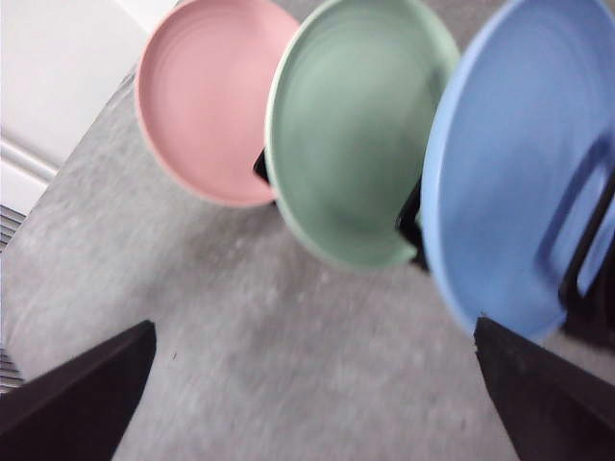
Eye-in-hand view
front-most of the surface at <292, 365>, the surface at <439, 426> ... the surface at <439, 426>
front-most of the surface at <518, 146>, the surface at <199, 428> ... the surface at <518, 146>
front-most of the surface at <161, 155>, the surface at <10, 96> ... the surface at <161, 155>
the surface at <407, 226> distance to camera ... 32.9 cm
